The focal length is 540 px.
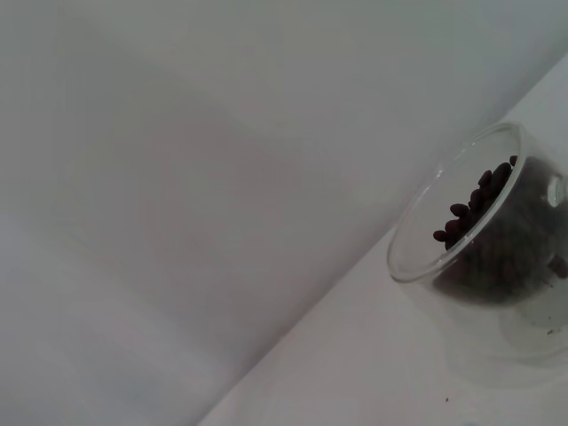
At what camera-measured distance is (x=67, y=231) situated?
1.941ft

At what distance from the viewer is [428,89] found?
1.632 ft

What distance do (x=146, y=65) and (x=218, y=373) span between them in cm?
37.8

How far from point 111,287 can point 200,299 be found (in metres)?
0.102

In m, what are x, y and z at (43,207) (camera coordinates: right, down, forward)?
(-0.264, -0.008, 0.580)

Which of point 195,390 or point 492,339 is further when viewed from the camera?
point 195,390

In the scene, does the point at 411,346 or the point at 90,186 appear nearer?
the point at 411,346

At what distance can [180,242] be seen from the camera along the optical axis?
0.590 meters

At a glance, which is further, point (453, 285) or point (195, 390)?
point (195, 390)

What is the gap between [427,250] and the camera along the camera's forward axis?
28.3cm

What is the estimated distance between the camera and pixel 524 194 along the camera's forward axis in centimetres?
21.5

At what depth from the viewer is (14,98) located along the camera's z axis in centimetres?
52.8

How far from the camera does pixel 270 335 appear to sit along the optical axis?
25.16 inches

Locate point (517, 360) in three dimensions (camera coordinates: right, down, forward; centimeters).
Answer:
(11.2, 7.2, 26.6)

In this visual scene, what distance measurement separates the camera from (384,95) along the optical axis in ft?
1.651

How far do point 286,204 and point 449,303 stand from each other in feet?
1.061

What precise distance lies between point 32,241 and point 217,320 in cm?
22.4

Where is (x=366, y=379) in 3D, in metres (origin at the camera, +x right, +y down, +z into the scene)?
(0.056, 0.120, 0.393)

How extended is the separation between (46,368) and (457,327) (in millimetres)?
552

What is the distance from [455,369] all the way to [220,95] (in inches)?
13.02

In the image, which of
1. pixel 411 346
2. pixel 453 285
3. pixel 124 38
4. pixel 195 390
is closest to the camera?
pixel 453 285

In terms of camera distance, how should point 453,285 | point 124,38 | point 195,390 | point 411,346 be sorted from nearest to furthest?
point 453,285 → point 411,346 → point 124,38 → point 195,390

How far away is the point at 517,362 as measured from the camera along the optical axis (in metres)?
0.266
